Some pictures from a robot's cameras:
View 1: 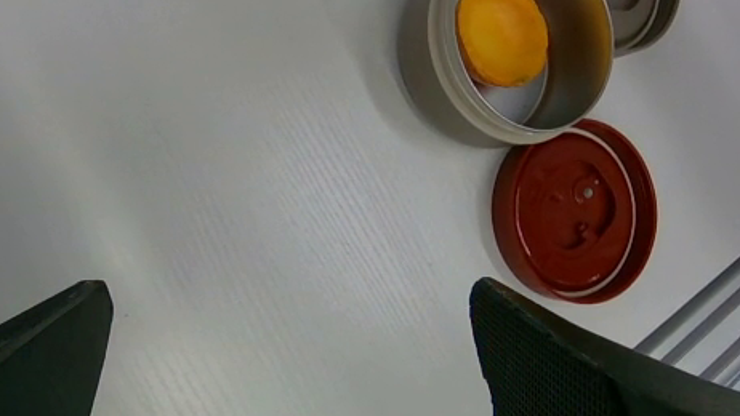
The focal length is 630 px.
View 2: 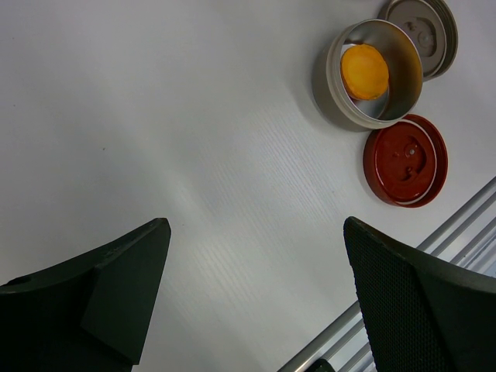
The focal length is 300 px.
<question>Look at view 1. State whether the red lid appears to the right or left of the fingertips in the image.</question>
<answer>right</answer>
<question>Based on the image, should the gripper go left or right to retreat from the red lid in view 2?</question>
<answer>left</answer>
